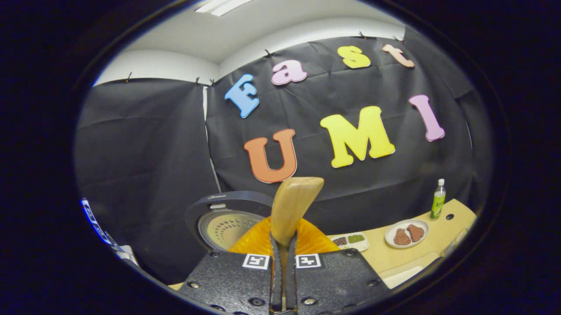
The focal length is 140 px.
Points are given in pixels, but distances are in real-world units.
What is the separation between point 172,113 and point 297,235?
103.8 centimetres

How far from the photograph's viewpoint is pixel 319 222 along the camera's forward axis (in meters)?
0.69

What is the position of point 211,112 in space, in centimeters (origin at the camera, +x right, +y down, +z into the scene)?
(-52.2, -41.2, 91.9)

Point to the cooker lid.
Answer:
(221,221)

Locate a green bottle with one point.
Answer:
[437,200]

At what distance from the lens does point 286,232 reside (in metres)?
0.10

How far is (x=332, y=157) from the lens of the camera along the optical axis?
2.268 ft

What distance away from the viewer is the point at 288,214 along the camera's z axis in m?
0.10

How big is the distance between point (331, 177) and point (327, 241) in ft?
2.11

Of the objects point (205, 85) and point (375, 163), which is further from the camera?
point (205, 85)

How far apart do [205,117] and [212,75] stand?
1.37 m

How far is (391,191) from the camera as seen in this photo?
0.57 meters

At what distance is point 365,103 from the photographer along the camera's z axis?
62.5 centimetres

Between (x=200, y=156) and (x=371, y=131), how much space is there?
1.02m

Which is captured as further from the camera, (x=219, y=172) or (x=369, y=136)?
(x=219, y=172)

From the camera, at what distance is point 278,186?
77.6 centimetres

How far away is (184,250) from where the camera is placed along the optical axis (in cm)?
51.9

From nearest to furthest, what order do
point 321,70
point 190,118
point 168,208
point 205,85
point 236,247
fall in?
1. point 236,247
2. point 168,208
3. point 321,70
4. point 190,118
5. point 205,85

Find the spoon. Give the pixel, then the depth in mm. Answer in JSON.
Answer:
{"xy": [292, 205], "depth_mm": 96}

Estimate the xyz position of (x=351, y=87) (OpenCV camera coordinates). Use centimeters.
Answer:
(41.5, -48.0, 64.3)

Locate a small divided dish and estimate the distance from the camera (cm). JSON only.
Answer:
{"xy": [348, 239], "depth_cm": 47.8}
